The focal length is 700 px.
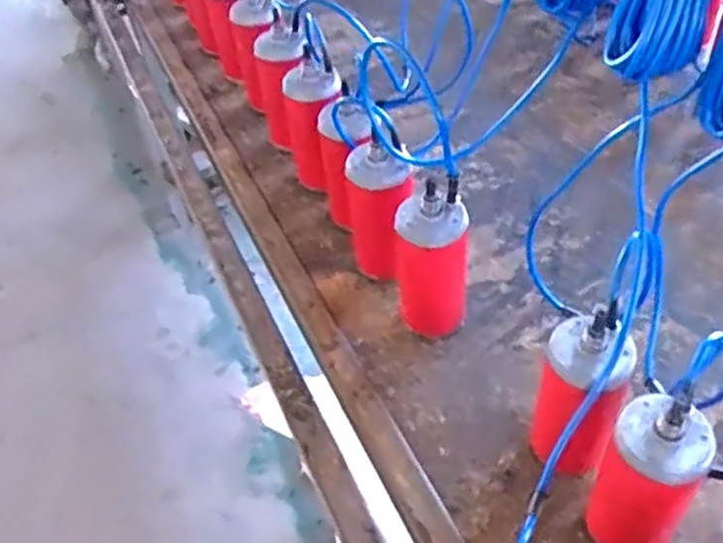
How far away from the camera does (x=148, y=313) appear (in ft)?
6.009

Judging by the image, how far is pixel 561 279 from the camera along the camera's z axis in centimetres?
86.1

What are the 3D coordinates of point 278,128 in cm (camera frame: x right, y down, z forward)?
(-11.9, -20.6, 102.4)

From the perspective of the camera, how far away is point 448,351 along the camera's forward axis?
2.663 ft

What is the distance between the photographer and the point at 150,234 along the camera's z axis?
2093 millimetres

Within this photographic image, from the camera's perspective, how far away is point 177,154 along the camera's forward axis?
1080mm

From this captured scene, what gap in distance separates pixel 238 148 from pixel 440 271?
442mm

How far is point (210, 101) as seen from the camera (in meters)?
1.112

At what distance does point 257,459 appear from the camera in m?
1.553

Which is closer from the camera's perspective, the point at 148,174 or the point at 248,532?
the point at 248,532

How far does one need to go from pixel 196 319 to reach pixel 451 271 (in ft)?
3.879

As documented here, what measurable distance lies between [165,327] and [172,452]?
1.109ft

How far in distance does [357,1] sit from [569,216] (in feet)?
2.916

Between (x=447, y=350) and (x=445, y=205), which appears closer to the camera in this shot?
(x=445, y=205)

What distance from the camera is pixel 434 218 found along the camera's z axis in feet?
2.308

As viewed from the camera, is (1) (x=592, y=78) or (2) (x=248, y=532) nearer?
(1) (x=592, y=78)

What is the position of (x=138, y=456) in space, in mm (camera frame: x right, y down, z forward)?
(-506, 421, 1632)

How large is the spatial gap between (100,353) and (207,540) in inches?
22.32

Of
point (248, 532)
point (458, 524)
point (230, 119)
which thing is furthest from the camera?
point (248, 532)

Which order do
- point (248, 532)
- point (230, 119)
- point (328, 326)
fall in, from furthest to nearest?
point (248, 532), point (230, 119), point (328, 326)

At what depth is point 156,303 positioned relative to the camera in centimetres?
184.6

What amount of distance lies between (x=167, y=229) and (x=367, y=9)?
90.5 centimetres

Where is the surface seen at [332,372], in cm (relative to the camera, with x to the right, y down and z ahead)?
(-3.2, 11.4, 79.9)
